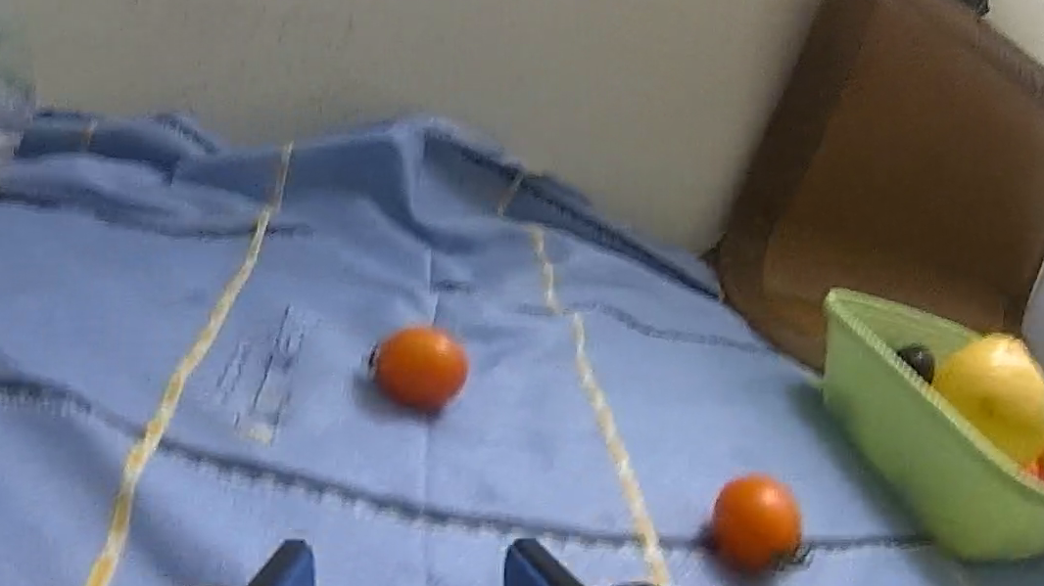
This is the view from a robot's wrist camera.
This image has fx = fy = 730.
Q1. Could you tell me the width of the orange tomato at (421, 366), in inches? Digits only.
A1. 1.2

Q2. Estimate depth: the orange tomato at (421, 366). Report lengths in inches. Digits only.
A2. 9.7

